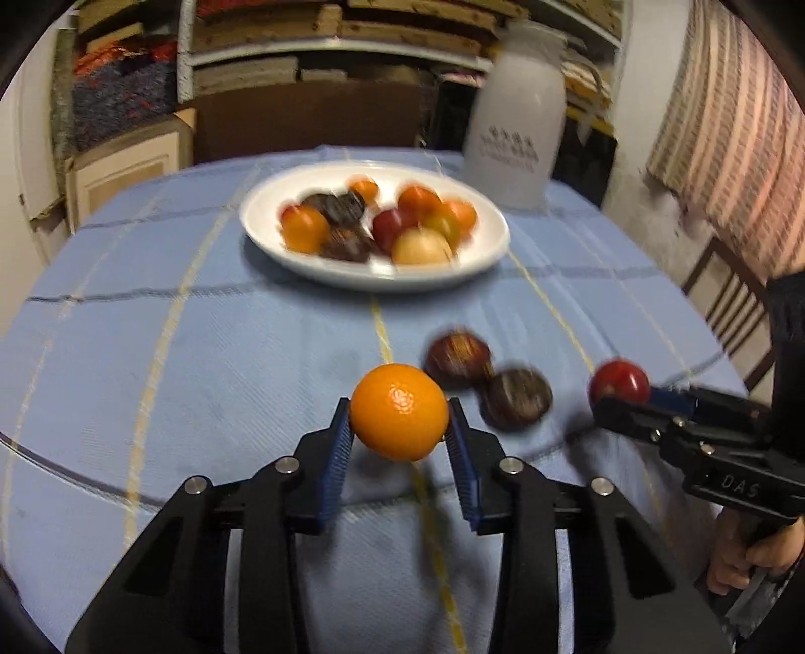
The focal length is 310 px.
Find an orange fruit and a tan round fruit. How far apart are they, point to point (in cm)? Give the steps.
Orange fruit: at (398, 407), depth ≈ 9.9 cm
Tan round fruit: at (415, 246), depth ≈ 21.7 cm
Difference in the image plane ≈ 8.7 cm
Depth difference = 21.7 - 9.9 = 11.8 cm
Straight-line distance = sqrt(difference in the image plane^2 + depth difference^2) = sqrt(8.7^2 + 11.8^2) = 14.7 cm
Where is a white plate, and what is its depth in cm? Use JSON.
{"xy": [264, 200], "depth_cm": 27.1}
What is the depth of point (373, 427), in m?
0.099
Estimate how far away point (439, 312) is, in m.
0.227
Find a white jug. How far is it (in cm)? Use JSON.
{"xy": [512, 139], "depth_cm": 33.4}
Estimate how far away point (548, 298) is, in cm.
26.2
